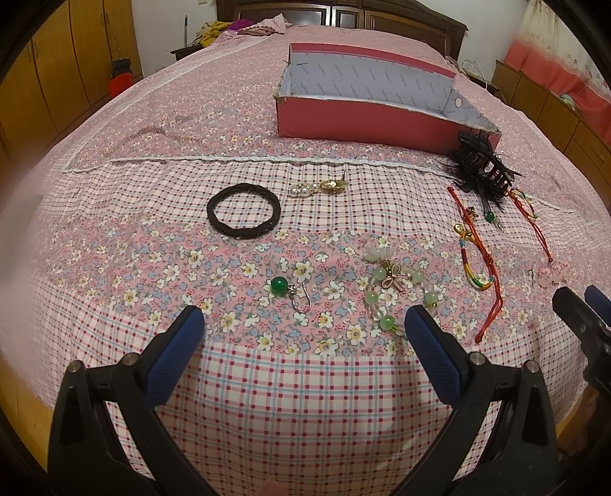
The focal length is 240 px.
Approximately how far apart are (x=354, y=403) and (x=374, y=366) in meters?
0.020

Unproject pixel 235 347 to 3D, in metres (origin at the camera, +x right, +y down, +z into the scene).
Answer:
(-0.031, 0.049, 0.100)

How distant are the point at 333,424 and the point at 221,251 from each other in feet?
0.355

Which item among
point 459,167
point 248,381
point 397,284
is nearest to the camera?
point 248,381

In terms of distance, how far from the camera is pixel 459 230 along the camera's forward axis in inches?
5.55

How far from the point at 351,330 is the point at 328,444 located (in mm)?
57

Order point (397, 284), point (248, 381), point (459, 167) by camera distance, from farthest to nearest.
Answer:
point (459, 167) > point (397, 284) > point (248, 381)

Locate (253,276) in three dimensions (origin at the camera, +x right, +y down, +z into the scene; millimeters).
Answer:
(-26, 17, 121)

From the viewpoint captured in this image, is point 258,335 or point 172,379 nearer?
point 172,379

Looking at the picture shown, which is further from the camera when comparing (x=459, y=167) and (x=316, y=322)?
(x=459, y=167)

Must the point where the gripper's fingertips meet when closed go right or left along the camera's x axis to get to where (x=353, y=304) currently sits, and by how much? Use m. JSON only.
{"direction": "right", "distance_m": 0.026}

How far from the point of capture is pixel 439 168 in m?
0.181

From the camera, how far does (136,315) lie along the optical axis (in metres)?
0.104

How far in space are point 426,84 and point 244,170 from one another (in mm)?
316

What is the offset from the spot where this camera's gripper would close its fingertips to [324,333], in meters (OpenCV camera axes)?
(0.011, 0.007, -0.025)

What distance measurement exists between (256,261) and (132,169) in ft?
0.559

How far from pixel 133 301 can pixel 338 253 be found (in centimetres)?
12.3

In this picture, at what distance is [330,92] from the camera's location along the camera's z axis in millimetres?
298

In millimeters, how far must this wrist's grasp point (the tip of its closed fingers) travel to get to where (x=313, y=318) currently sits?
21

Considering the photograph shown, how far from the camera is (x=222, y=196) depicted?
15.6 centimetres

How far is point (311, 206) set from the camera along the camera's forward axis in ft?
0.496

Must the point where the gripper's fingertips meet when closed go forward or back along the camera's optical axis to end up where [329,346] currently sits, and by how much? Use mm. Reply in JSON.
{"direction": "back", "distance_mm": 29}

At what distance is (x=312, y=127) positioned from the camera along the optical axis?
0.195 meters

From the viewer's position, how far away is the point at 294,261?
126 millimetres

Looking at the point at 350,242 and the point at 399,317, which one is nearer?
the point at 399,317

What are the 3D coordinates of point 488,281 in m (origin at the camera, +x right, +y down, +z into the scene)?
(0.124, 0.024, 0.118)

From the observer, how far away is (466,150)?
15.6 centimetres
